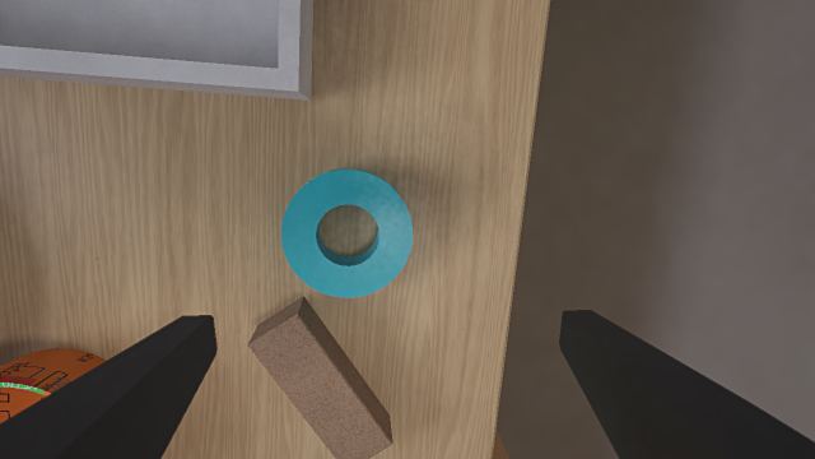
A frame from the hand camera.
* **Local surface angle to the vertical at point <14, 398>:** 90°
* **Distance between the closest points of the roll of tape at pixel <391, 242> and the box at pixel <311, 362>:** 1.3 centimetres
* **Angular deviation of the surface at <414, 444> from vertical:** 90°
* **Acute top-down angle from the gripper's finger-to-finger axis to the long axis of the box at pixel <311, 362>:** 58°
